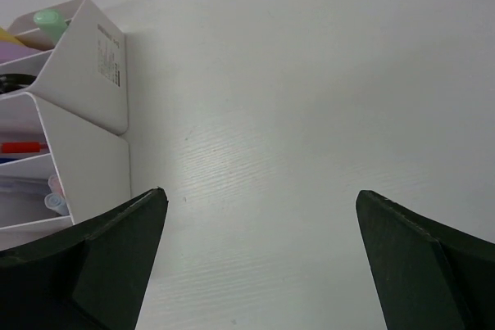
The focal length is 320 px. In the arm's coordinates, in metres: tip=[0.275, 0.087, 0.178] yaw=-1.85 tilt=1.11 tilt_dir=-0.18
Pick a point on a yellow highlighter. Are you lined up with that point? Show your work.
Yellow highlighter: pixel (15, 40)
Spot straight below the gripper: (298, 215)
Error right in the picture ≈ -0.273 m
Error up in the picture ≈ 0.176 m
Picture right, in the arm's axes = (cos(yaw), sin(yaw)) = (cos(-1.85), sin(-1.85)) = (-0.276, -0.961)
Picture up, in the arm's axes = (-sin(yaw), cos(yaw)) = (0.961, -0.276)
Move = error right * picture right + error up * picture up = -0.273 * (-0.276, -0.961) + 0.176 * (0.961, -0.276) = (0.244, 0.214) m
New position = tip + move = (0.275, 0.087) + (0.244, 0.214) = (0.519, 0.301) m
Distance to move = sqrt(0.244^2 + 0.214^2) = 0.325 m
Lined up (within 0.02 m)? 0.325 >= 0.02, so no
